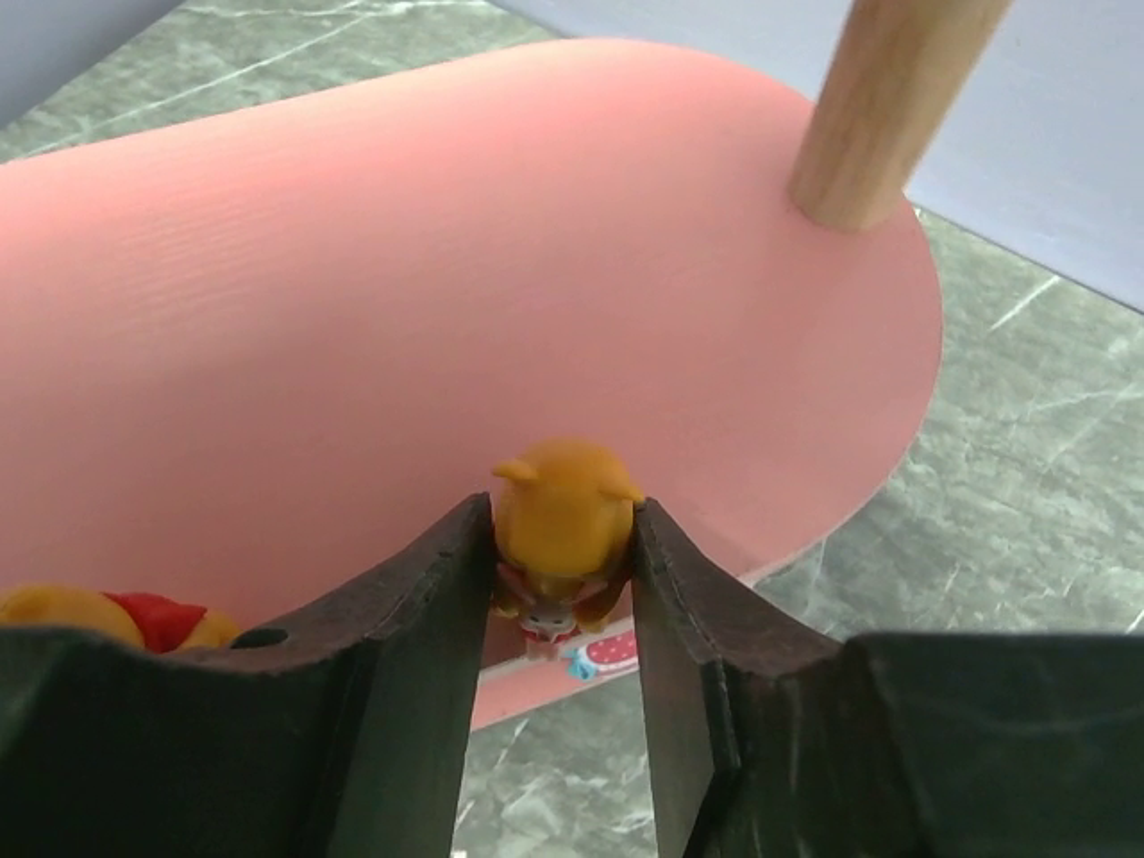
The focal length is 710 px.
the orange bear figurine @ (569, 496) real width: 2.4 cm.
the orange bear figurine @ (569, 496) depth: 12.4 cm.
